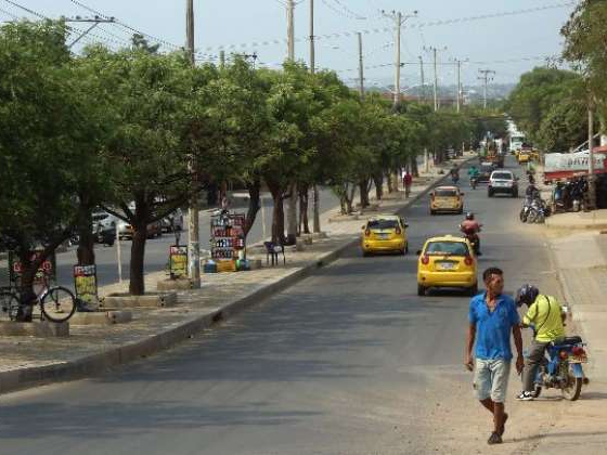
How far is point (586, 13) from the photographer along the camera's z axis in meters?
31.5

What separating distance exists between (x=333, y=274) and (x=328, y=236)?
1920 centimetres

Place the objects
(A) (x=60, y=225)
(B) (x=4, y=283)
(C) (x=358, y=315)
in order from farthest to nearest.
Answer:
(B) (x=4, y=283), (C) (x=358, y=315), (A) (x=60, y=225)

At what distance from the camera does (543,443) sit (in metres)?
12.5

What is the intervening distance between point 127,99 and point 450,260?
9.40m

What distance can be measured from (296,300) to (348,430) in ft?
59.9

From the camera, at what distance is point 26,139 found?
62.4 ft

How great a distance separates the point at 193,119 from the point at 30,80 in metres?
9.82

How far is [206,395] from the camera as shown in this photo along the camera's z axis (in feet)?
53.2

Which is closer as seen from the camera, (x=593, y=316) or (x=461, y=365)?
(x=461, y=365)

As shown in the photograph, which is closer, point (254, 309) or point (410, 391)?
point (410, 391)

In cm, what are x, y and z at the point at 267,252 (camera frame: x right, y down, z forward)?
(-123, 86, 4355)

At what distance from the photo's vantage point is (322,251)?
48539 millimetres

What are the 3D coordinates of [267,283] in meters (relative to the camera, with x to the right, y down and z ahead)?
(-0.98, 1.50, 34.64)

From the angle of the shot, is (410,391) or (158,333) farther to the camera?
(158,333)

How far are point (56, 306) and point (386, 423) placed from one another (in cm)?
1064

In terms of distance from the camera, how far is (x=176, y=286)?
33576 mm

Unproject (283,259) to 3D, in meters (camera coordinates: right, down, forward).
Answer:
(-0.68, 1.08, 43.40)

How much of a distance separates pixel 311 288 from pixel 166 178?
805cm

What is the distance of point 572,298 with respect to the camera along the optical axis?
30.6m

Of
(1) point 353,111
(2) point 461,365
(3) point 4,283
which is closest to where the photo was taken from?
(2) point 461,365

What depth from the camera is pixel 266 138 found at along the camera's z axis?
30721 mm

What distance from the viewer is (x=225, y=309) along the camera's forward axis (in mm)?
27979
